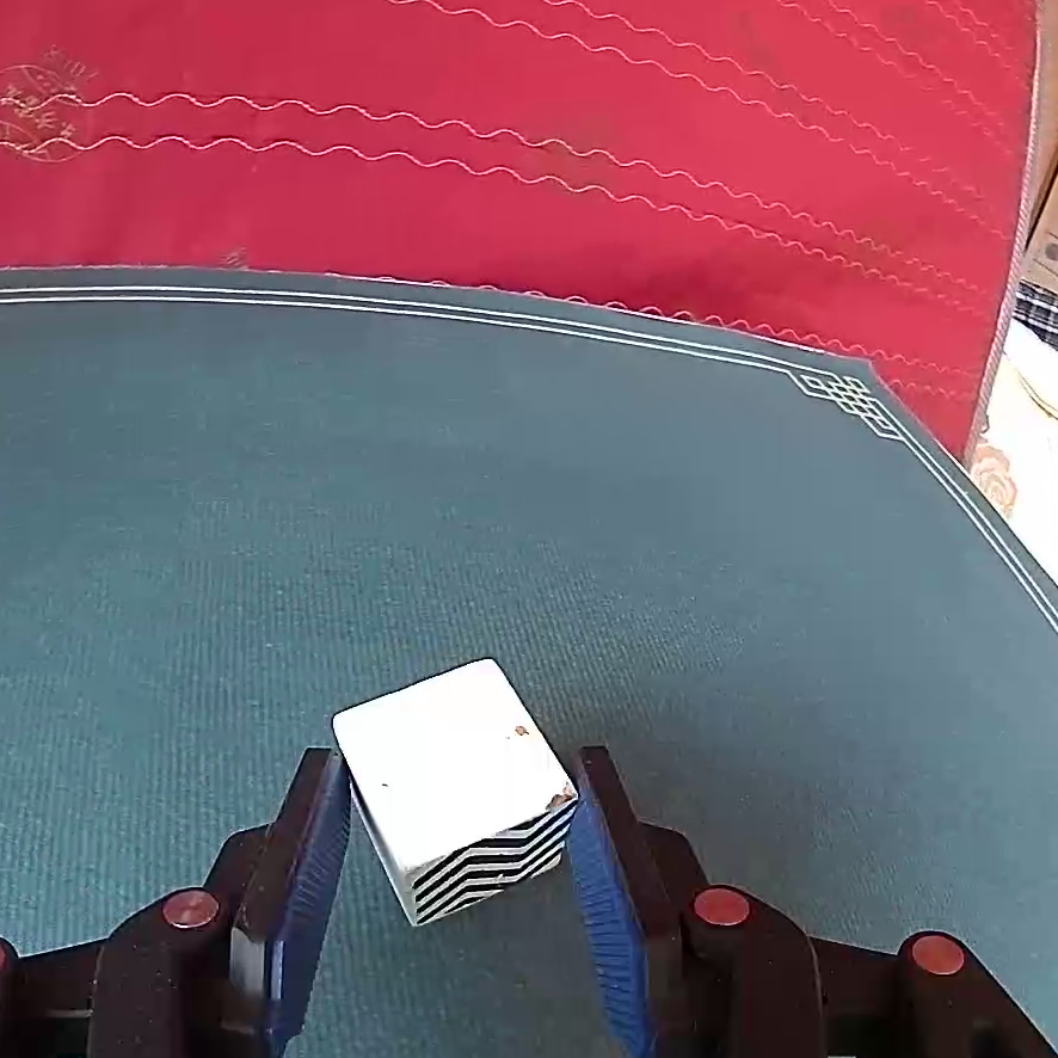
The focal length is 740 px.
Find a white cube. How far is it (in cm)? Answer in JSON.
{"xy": [467, 801], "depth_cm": 11.3}
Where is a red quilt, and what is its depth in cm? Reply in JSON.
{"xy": [666, 25], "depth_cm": 37.0}
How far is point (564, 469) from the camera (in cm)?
28.1
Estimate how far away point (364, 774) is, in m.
0.115
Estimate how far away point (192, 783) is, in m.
0.156
